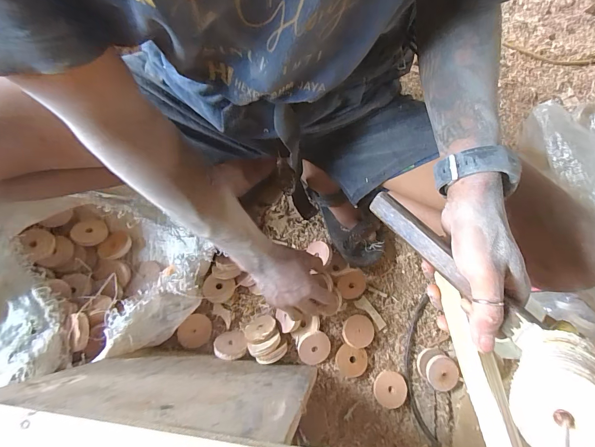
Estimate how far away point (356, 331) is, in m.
0.54
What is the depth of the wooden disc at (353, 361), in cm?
53.7
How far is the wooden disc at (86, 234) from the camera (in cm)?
58.0
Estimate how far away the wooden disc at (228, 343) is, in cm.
51.8
